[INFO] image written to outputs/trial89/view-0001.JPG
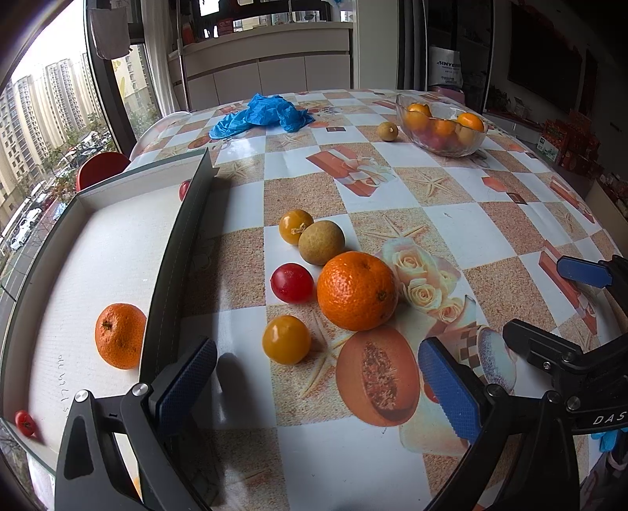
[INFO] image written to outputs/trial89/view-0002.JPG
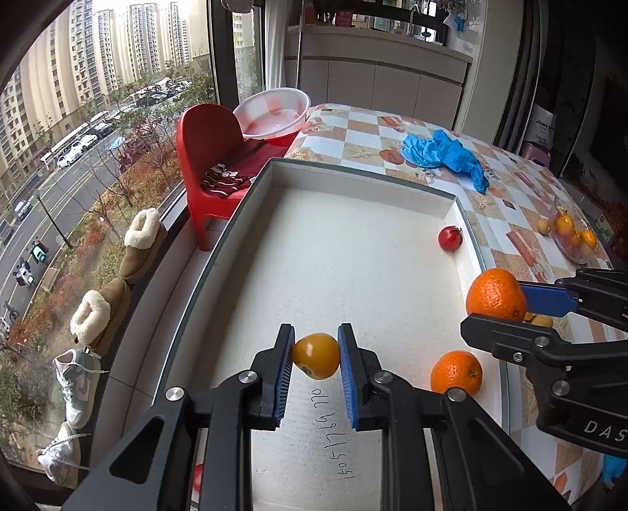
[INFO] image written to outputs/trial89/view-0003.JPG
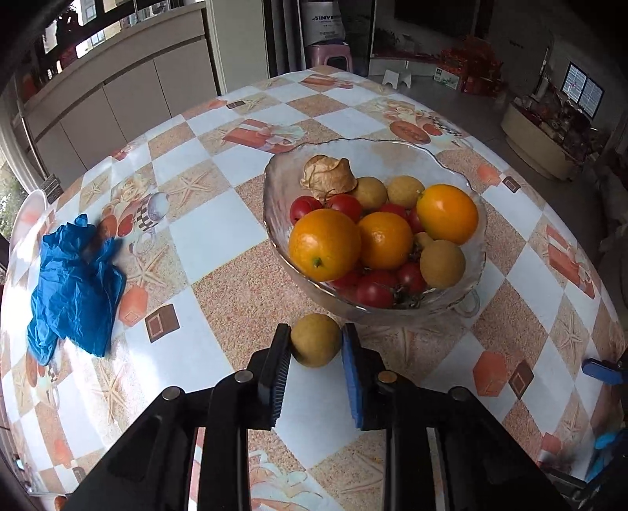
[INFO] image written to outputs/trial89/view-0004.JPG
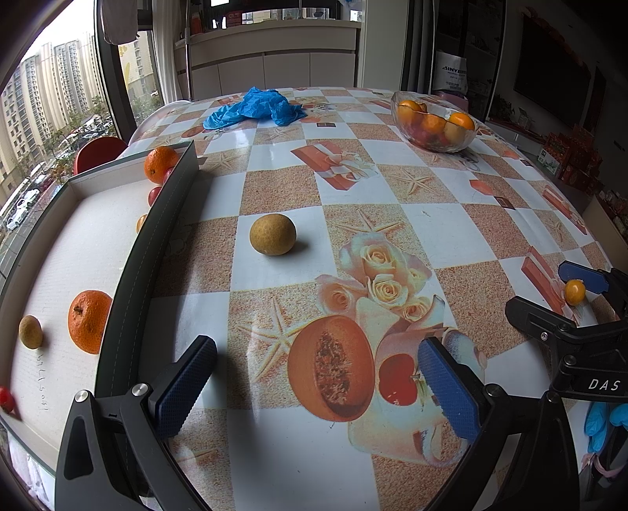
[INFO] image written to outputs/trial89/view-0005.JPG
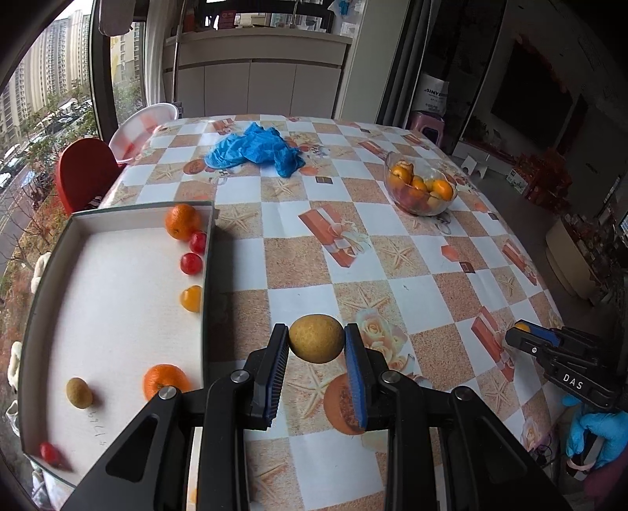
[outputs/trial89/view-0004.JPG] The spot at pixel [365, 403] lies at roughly 96 mm from the camera.
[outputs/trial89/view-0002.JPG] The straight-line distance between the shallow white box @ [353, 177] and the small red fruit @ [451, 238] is 115 mm.
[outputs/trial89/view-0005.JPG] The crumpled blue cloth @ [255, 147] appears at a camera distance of 338 mm.
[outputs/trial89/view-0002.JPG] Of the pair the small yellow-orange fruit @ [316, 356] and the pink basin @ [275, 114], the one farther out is the pink basin.
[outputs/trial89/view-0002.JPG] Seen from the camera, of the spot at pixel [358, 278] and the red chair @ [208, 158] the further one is the red chair @ [208, 158].
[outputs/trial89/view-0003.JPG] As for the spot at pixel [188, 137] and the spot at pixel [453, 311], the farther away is the spot at pixel [188, 137].
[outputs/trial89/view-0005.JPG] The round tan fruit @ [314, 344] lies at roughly 106 mm from the camera.
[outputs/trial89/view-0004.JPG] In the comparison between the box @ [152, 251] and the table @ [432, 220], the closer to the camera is the box.
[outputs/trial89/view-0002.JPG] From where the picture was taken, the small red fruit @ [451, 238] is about 205 mm away.
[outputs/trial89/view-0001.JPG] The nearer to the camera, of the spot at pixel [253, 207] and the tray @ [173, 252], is the tray @ [173, 252].
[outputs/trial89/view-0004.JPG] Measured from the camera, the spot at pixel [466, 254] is 149 mm away.
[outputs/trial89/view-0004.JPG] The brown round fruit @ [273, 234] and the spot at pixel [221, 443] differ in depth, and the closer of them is the spot at pixel [221, 443].
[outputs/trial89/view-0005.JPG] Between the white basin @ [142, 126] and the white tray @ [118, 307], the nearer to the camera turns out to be the white tray.
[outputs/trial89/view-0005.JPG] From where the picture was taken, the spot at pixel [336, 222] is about 294 mm away.
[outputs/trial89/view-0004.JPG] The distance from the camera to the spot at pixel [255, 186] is 195 mm.
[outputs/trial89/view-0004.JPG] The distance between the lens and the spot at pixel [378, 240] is 156 mm.
